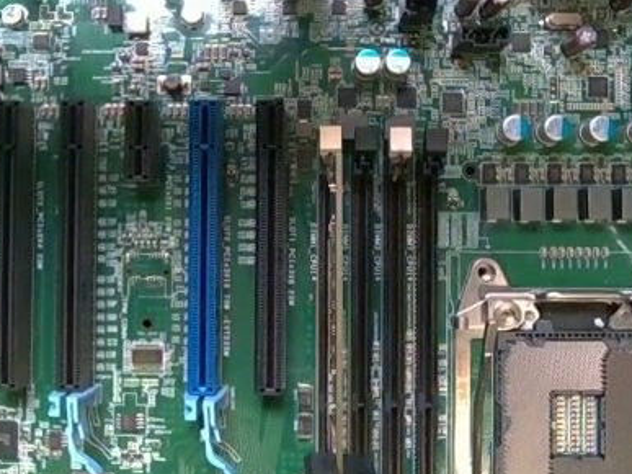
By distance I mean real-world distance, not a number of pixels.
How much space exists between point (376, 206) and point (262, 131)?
0.043m

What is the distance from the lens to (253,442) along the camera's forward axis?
0.203 meters

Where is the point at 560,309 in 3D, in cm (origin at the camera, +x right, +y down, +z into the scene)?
(7.7, 2.3, 20.5)

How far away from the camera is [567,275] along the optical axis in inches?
8.09

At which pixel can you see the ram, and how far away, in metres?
(330,286), 0.204 metres

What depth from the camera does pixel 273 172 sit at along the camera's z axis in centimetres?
20.1

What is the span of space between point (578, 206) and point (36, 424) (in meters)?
0.185

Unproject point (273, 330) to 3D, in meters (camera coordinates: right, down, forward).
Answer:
(-0.013, 0.029, 0.201)

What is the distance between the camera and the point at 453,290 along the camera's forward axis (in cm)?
20.5

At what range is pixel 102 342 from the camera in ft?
0.665

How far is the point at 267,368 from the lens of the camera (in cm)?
20.0

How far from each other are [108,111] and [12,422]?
104mm

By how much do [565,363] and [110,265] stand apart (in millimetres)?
147

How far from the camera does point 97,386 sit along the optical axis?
7.93 inches

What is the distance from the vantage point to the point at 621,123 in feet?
0.678

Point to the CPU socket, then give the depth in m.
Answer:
[577, 409], 0.204 m
